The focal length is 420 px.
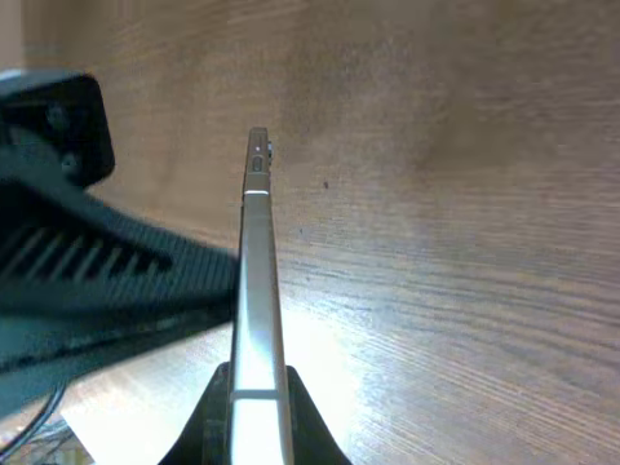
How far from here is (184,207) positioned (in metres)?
0.354

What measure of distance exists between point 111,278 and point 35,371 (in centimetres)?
2.5

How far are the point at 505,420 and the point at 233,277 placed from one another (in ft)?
0.542

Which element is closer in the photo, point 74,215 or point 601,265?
point 74,215

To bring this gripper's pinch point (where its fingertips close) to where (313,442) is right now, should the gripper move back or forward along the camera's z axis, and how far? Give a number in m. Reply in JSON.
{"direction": "back", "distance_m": 0.033}

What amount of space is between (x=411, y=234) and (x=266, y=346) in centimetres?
15.5

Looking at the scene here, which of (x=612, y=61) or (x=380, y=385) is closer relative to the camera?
(x=612, y=61)

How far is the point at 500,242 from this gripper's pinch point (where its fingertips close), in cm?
13.8

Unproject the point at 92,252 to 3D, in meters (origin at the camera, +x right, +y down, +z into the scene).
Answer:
(-0.051, 0.005, 0.093)

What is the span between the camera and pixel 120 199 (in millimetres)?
439

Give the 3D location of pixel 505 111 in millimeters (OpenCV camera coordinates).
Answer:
(81, -51, 184)

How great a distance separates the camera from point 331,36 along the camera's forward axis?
9.30 inches

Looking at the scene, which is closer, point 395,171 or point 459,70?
point 459,70

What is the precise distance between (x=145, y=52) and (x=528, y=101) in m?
0.329

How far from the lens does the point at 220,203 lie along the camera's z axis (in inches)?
12.58

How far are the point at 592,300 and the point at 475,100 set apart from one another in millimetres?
93

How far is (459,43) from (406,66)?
26 millimetres

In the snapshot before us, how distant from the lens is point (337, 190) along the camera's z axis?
0.804 ft

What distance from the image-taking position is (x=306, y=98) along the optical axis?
0.830ft

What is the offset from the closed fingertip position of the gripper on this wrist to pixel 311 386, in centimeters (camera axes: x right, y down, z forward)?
(1.1, 6.7, 18.2)

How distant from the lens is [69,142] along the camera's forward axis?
0.153m

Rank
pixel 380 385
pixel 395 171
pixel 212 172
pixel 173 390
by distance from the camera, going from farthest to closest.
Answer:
pixel 173 390
pixel 212 172
pixel 380 385
pixel 395 171

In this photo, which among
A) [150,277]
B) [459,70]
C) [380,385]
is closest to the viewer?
[150,277]

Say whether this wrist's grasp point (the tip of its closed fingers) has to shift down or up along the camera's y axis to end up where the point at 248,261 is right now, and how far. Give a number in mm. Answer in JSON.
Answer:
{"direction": "up", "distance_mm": 28}

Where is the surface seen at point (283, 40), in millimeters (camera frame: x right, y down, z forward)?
(-17, -119, 260)

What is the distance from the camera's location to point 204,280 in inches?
3.58

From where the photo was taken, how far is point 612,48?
0.525 ft
